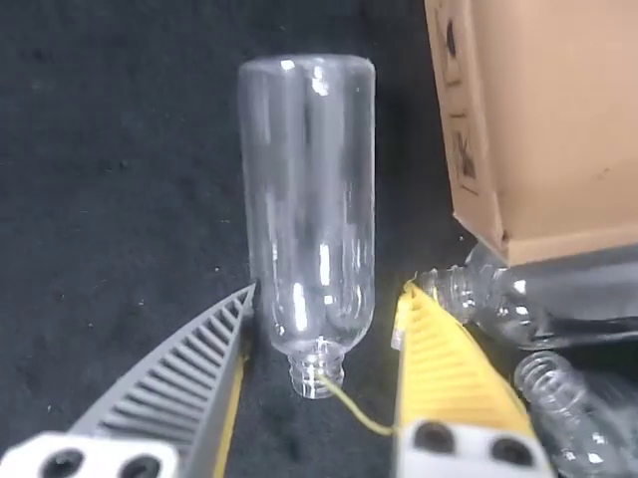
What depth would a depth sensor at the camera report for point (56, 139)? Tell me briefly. I'd estimate 17.5 centimeters.
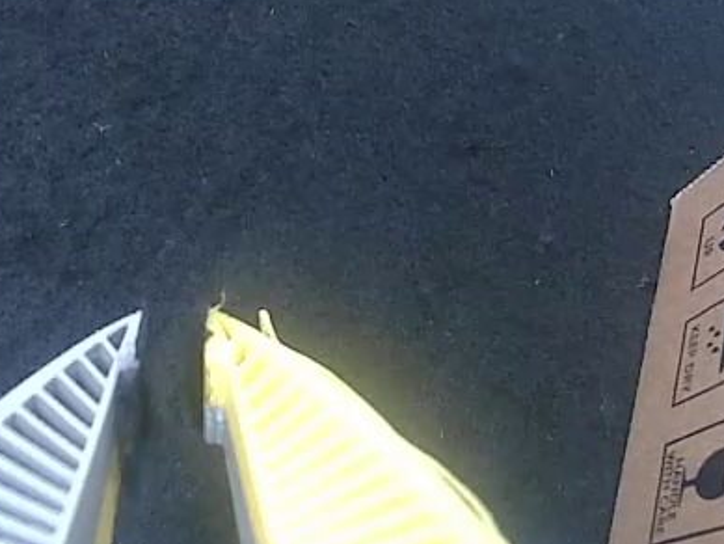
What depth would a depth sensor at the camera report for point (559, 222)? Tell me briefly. I'd estimate 22.4 centimeters.
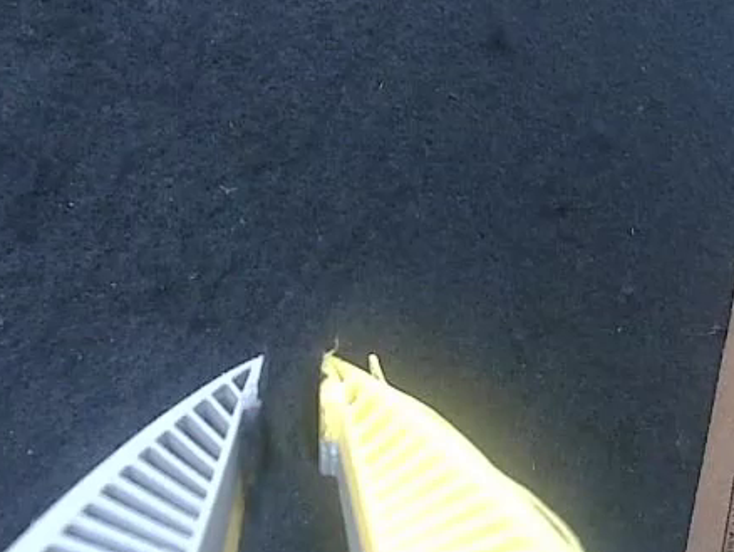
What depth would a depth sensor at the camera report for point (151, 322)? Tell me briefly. I'd estimate 18.0 centimeters.
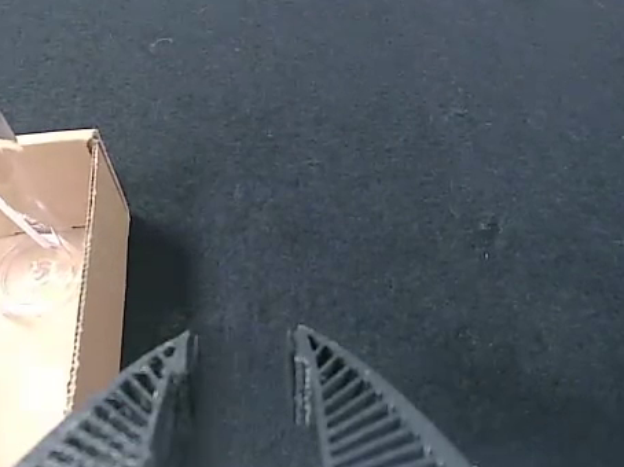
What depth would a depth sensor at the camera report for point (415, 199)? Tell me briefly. I'd estimate 28.4 centimeters.
